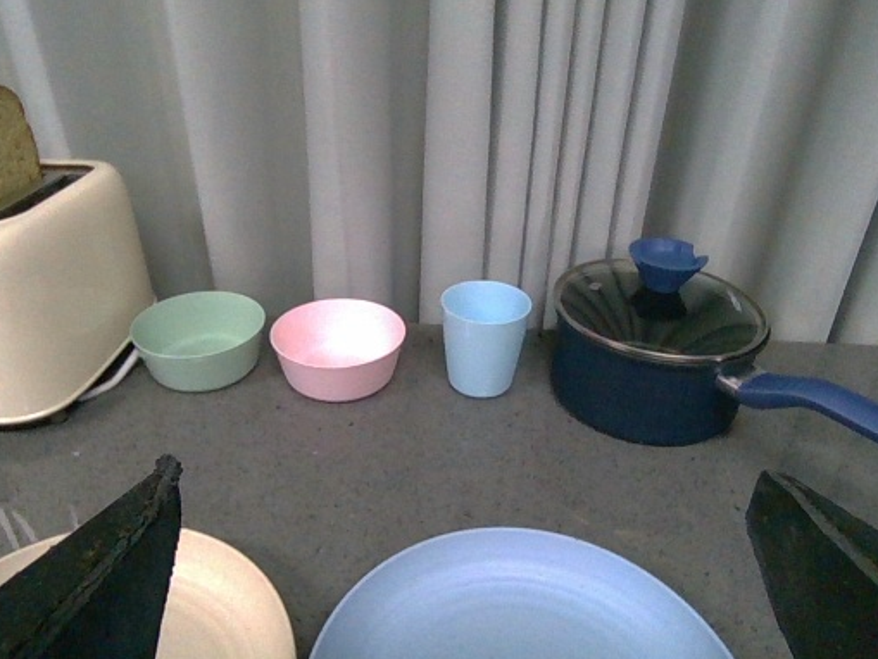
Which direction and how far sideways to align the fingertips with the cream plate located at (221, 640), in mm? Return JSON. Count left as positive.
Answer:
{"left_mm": 108}
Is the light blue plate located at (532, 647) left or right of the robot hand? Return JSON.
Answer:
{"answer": "right"}
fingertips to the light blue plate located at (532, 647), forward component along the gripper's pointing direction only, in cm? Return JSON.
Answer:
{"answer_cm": 16.6}
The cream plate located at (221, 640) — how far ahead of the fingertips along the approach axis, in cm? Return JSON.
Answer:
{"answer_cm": 16.5}
